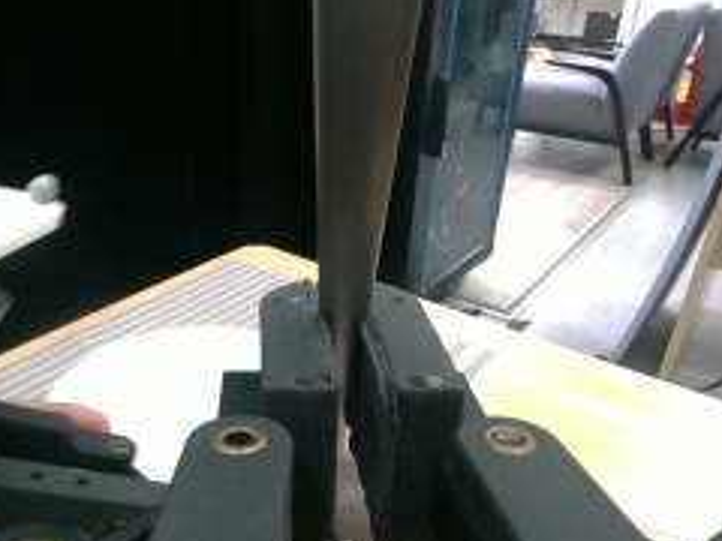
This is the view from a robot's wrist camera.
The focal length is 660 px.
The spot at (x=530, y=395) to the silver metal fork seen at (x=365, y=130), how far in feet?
~1.5 feet
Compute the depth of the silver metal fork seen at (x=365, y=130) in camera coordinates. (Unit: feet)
~0.2 feet
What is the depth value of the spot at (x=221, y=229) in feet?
~5.5 feet
